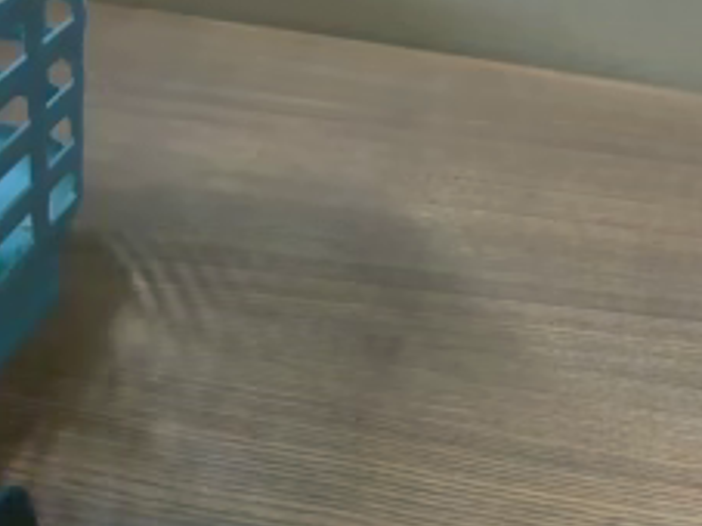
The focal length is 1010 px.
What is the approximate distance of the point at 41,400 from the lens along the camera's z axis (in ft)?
1.223

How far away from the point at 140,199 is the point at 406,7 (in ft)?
0.798

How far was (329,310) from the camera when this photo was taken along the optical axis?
0.414 metres

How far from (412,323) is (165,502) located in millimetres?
118

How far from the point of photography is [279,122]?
0.545 meters

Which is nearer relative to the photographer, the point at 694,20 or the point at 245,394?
the point at 245,394

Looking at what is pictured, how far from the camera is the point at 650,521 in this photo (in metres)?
0.321

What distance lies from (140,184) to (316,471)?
201 mm

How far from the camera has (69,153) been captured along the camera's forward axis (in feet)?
1.231

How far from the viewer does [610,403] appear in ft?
1.201

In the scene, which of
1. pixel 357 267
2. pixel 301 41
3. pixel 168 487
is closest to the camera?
pixel 168 487

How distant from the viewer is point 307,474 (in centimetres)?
34.2

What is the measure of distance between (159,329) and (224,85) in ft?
0.714

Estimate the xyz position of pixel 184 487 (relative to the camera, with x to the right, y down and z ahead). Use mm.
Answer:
(-50, 70, 339)

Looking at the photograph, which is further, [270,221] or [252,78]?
[252,78]

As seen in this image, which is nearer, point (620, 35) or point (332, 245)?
point (332, 245)

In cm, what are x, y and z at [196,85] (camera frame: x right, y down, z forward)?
(-8.3, -10.0, 58.1)

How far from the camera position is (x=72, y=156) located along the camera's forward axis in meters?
0.378

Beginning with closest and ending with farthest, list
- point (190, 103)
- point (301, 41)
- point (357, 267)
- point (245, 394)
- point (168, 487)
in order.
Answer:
point (168, 487)
point (245, 394)
point (357, 267)
point (190, 103)
point (301, 41)

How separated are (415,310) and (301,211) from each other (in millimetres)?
88

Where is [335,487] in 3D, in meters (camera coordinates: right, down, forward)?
(-0.003, 0.072, 0.337)

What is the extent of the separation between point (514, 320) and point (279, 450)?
11.1cm

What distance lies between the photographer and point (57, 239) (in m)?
0.390
